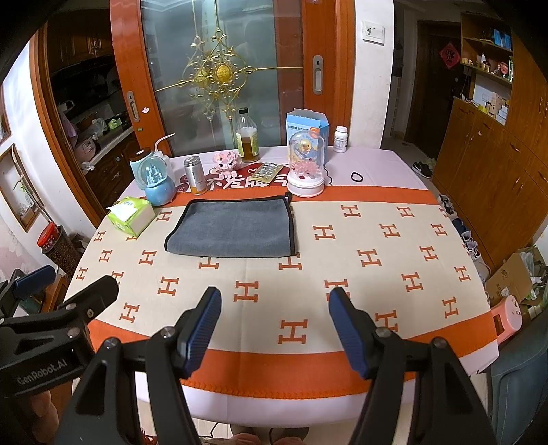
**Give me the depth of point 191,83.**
62 centimeters

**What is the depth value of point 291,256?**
44 centimeters

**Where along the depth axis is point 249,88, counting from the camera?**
66 centimeters

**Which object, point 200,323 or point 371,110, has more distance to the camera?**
point 371,110

